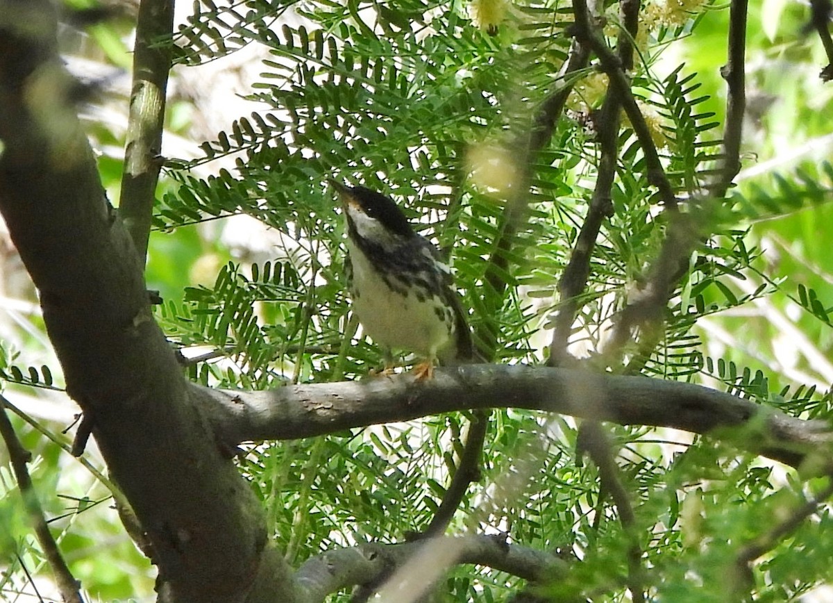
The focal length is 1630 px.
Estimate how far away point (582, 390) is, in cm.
44.5
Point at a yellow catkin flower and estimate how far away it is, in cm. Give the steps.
Position in the image: (492, 167)
Endpoints: (470, 146), (511, 187)
Span in pixels = √((511 − 470)² + (187 − 146)²) = 58 px
Actual span ≈ 1.7 cm
Distance from the camera = focal length × actual span ÷ span in pixels = 1630 × 1.7 ÷ 58 = 47.8 cm
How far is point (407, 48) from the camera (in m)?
0.487
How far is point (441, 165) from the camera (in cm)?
49.3
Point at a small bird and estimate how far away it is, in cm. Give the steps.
Position in the image: (400, 283)
Endpoints: (332, 180), (444, 364)
Span in pixels = √((444 − 332)² + (364 − 180)²) = 215 px
Actual span ≈ 7.7 cm
Distance from the camera = focal length × actual span ÷ span in pixels = 1630 × 7.7 ÷ 215 = 58.4 cm
